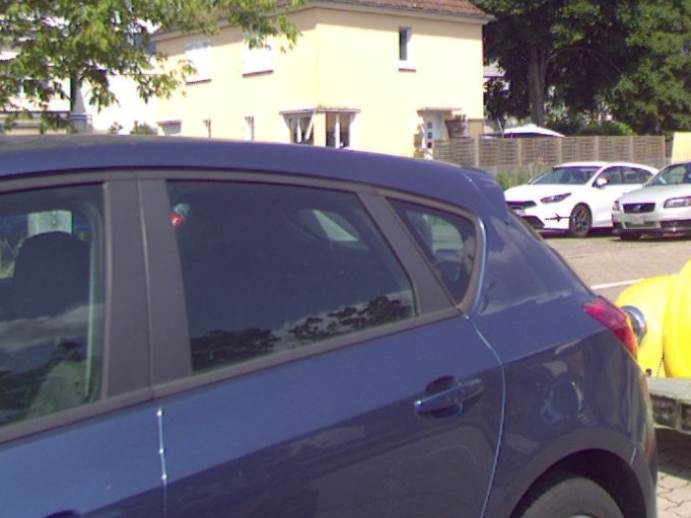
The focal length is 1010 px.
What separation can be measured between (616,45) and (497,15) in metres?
5.46

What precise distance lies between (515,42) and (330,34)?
8.98 m

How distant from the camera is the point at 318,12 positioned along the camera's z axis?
32.0m

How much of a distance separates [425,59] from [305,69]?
15.7 ft

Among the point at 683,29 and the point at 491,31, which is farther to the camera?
the point at 683,29

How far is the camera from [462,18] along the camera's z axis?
3578 centimetres

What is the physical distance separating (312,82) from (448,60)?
19.5 feet

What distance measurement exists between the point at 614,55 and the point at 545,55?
11.2 feet

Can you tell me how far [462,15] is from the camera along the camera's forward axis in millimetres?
35729

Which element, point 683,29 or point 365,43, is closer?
point 365,43

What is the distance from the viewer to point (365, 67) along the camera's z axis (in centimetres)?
3336

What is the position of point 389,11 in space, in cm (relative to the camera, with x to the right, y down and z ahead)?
(153, -811, 3371)

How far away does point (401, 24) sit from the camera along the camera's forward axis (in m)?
34.4

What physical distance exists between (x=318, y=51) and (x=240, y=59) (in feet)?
15.2

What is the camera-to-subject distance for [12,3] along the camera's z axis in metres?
9.90

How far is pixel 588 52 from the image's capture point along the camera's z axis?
139 feet

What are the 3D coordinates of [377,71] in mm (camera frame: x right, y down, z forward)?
(1121, -6109, 33679)

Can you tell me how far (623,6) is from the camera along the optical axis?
3806 centimetres

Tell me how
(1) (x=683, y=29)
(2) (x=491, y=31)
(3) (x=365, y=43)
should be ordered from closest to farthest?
(3) (x=365, y=43)
(2) (x=491, y=31)
(1) (x=683, y=29)

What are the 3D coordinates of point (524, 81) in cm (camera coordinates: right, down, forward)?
(820, -780, 4537)

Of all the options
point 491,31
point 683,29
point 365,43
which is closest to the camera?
point 365,43

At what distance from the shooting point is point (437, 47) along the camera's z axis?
116ft
